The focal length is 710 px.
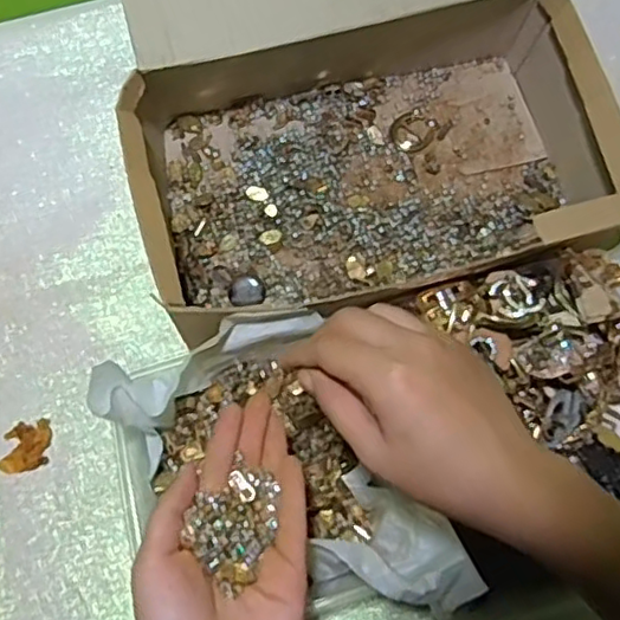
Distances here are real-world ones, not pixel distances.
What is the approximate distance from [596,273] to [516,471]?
0.727 feet

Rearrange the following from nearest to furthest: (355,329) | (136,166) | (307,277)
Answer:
1. (355,329)
2. (136,166)
3. (307,277)

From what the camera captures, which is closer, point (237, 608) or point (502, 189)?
point (237, 608)

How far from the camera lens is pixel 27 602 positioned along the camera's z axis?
0.499m

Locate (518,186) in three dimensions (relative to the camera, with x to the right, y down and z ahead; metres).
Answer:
(0.168, -0.102, 0.574)

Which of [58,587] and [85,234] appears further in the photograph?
[85,234]

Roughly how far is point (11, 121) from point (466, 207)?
0.397m

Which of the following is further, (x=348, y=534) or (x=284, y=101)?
(x=284, y=101)

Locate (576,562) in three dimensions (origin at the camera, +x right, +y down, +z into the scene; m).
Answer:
(0.108, 0.099, 0.318)

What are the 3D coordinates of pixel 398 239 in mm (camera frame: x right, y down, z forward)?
(68, -58, 559)

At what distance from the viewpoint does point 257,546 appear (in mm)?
376

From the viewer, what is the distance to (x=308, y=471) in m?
0.480

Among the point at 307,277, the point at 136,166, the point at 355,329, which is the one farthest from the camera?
the point at 307,277

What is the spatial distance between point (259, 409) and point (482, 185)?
0.947 ft

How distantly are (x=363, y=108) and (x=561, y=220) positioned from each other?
0.687ft

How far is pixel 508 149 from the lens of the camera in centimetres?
58.5

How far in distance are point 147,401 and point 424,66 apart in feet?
1.205

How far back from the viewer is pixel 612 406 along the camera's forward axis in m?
0.535

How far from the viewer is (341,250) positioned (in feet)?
1.829

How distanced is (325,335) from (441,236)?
0.234 meters

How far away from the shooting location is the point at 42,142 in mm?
586

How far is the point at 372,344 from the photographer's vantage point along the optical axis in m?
0.339

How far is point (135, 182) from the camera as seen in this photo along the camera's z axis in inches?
18.32
